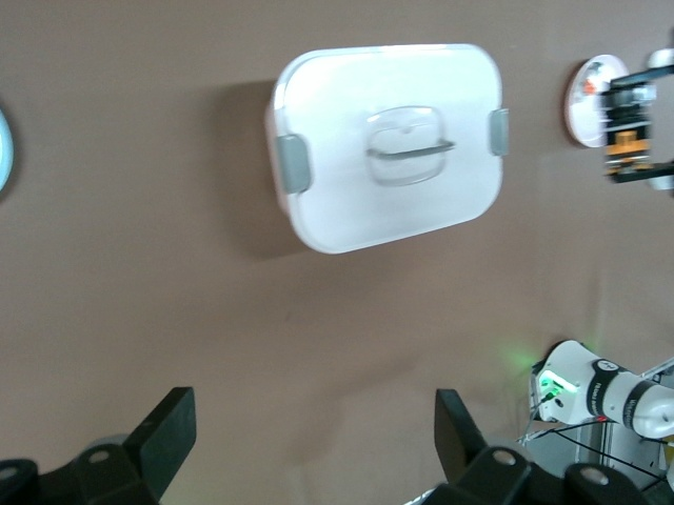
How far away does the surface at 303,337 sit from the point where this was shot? about 27.5 inches
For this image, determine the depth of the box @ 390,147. about 20.4 inches
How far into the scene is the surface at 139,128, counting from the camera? about 20.8 inches
